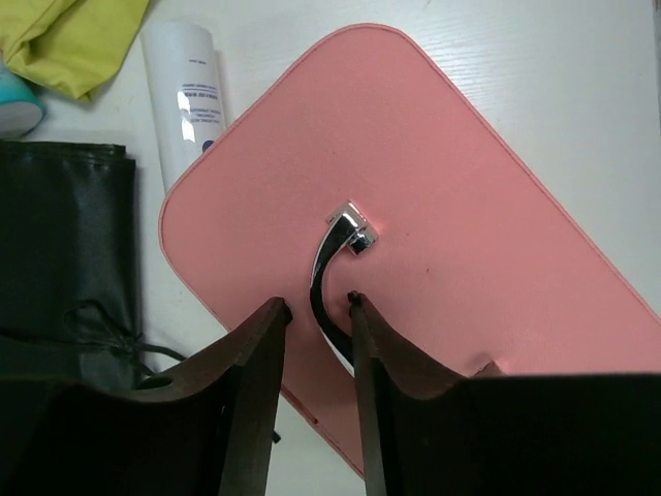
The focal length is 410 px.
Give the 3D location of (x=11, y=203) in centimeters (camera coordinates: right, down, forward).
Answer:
(-20.9, -3.1, 26.2)

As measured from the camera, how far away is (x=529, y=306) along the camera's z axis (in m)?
0.148

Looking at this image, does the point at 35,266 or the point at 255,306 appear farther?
the point at 35,266

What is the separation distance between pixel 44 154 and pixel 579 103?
35.0cm

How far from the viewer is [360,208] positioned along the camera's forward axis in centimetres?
14.5

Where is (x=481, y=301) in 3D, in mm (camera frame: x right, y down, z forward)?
(54, 18, 148)

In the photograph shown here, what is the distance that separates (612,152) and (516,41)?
0.322ft

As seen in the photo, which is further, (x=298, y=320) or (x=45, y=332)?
(x=45, y=332)

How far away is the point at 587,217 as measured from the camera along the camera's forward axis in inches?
10.89

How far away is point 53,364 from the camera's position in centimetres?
27.5

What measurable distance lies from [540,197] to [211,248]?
11.9cm

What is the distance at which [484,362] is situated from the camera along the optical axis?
0.152 metres

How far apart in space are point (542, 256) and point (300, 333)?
0.092m

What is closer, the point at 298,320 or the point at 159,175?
the point at 298,320

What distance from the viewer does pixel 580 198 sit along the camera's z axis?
0.904 ft

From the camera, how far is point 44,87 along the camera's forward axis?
0.928ft

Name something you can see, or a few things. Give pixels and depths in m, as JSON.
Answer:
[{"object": "pink case", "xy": [445, 207], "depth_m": 0.144}]

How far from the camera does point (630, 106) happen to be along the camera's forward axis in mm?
268
